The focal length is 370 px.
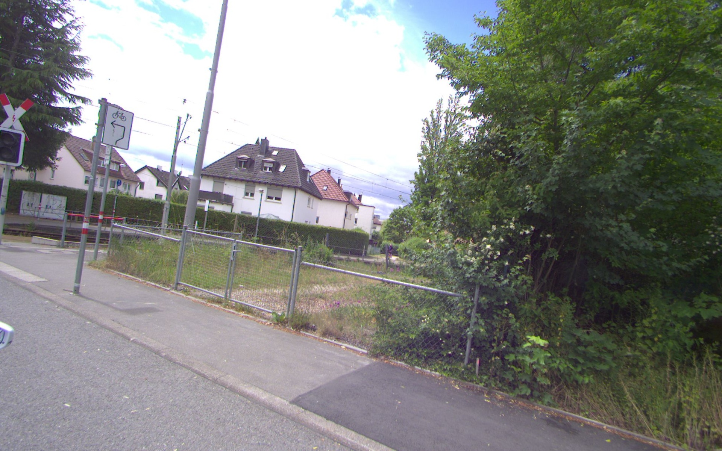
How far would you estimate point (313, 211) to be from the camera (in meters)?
47.5

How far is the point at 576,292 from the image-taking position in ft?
17.6

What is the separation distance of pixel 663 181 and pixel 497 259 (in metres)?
2.02

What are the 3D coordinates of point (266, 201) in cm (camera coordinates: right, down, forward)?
(-1054, -360, 4058)

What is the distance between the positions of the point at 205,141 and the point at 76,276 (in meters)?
6.96

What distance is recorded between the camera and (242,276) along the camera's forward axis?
9.72m

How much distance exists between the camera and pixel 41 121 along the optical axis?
65.0ft

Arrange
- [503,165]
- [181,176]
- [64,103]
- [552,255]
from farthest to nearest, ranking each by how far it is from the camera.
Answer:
[181,176]
[64,103]
[503,165]
[552,255]

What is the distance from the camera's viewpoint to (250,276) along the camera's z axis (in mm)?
9570

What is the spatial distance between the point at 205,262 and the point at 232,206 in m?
33.7

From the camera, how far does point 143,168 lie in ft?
224

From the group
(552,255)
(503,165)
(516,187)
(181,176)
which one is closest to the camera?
(552,255)

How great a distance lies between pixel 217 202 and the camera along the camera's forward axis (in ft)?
128

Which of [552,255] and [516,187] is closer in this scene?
[552,255]

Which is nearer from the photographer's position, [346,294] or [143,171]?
[346,294]

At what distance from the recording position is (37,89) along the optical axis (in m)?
20.0

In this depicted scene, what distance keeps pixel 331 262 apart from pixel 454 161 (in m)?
10.5

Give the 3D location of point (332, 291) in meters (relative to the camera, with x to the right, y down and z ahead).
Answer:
(-0.76, 1.37, 9.38)

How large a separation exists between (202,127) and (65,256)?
222 inches

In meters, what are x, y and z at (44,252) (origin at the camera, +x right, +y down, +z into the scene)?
(-9.01, 0.45, 10.50)

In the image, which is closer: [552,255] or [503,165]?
[552,255]

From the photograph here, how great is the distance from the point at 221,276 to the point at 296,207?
105ft

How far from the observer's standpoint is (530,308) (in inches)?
161
